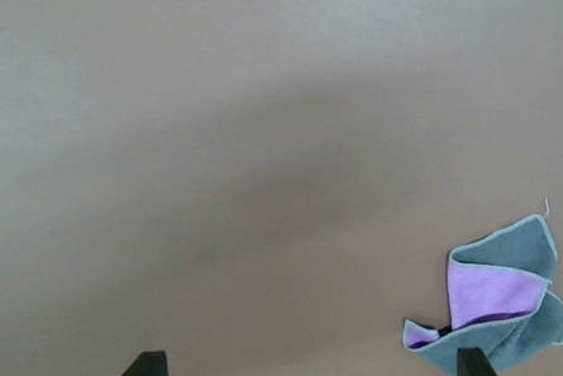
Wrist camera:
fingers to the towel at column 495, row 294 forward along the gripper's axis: 388 mm
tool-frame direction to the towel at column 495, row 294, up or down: Down
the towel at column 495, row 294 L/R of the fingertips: Right
